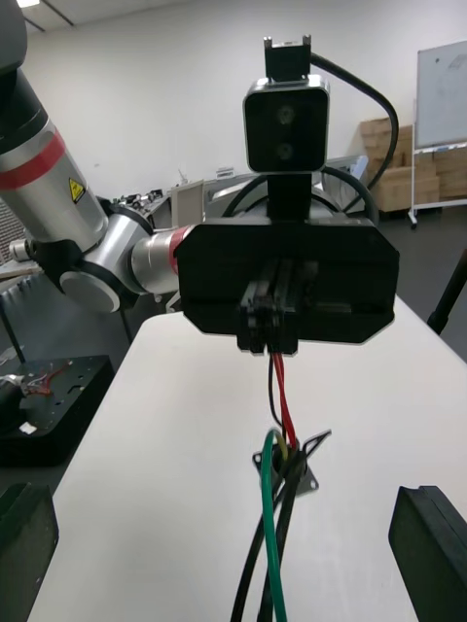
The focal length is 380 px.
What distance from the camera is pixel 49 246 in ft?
1.244

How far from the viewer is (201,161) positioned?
4549mm

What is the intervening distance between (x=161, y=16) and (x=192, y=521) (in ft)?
16.433

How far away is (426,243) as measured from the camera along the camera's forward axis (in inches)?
146.75

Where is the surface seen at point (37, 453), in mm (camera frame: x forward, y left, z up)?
(1690, 849, -631)

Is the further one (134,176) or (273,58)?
(134,176)

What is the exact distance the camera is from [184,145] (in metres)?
4.492

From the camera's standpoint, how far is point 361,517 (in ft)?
1.525

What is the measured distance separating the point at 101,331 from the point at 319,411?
2656 millimetres

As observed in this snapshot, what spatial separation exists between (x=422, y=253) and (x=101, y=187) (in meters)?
3.710

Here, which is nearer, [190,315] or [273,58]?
[273,58]

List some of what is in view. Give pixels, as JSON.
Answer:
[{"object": "socket", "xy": [286, 471]}]

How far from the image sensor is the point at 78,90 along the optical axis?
4.367 metres

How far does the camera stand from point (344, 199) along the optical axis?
4655mm

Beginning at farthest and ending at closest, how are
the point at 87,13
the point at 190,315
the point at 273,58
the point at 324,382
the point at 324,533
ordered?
the point at 87,13 → the point at 324,382 → the point at 324,533 → the point at 190,315 → the point at 273,58

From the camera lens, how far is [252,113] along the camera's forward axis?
0.191m

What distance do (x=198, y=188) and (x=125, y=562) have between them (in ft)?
9.516

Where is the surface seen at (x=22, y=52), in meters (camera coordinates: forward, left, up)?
(0.324, 0.176, 0.222)
